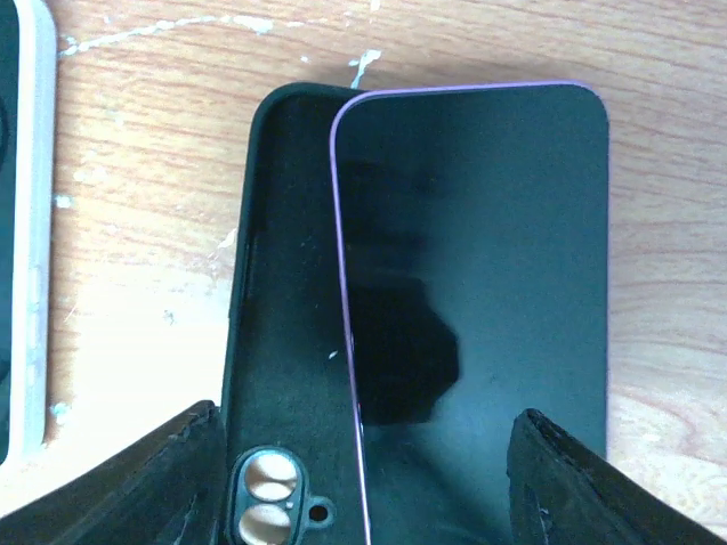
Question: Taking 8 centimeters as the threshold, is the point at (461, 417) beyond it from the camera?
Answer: yes

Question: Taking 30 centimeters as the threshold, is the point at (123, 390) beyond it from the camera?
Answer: no

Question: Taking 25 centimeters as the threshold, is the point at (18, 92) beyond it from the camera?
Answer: no

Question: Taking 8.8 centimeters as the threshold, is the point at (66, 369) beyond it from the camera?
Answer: yes

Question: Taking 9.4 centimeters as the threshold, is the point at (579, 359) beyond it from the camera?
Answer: yes

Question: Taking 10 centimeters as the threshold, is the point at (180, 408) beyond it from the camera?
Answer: yes

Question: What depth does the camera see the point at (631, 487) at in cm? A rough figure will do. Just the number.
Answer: 6

